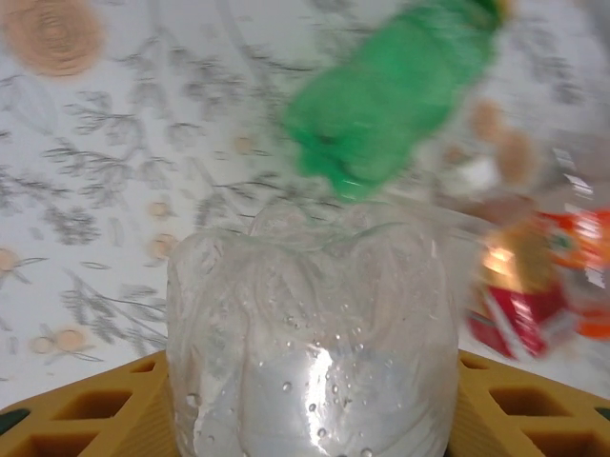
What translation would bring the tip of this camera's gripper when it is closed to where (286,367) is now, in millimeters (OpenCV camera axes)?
(-4, -13, -35)

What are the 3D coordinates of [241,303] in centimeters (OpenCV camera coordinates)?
(-1.0, 1.3, 6.5)

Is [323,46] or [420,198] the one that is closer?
[323,46]

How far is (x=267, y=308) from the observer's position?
63 millimetres

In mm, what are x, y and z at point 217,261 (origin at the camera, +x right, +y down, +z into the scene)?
(-16, 6, 71)

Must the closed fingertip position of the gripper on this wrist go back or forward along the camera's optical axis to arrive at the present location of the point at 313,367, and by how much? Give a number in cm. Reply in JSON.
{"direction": "back", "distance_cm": 3.4}

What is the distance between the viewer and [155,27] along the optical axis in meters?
0.178

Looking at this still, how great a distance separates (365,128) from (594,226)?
18.8 cm

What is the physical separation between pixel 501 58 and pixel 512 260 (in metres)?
0.148

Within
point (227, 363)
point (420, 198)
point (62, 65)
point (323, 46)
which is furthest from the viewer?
point (420, 198)

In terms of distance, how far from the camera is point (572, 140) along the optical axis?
295 millimetres

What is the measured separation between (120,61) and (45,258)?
98mm

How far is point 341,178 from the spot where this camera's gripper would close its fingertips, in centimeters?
9.3

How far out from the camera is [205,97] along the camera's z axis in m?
0.191

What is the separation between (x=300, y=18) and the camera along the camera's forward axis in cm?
20.4

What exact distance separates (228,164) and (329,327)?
0.500 feet

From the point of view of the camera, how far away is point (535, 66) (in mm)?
274

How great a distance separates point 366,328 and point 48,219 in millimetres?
168

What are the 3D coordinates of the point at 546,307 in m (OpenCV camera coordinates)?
(0.146, 0.047, 0.221)

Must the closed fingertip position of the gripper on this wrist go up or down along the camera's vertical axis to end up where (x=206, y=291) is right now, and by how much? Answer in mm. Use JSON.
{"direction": "up", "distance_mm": 23}

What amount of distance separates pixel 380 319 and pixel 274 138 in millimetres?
159

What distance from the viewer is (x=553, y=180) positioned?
0.913 feet

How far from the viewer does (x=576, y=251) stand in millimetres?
252

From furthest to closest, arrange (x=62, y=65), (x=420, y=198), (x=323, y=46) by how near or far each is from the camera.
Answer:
(x=420, y=198) > (x=323, y=46) > (x=62, y=65)

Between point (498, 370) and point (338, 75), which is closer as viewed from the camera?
point (498, 370)

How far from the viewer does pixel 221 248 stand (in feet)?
0.236

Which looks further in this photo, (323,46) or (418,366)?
(323,46)
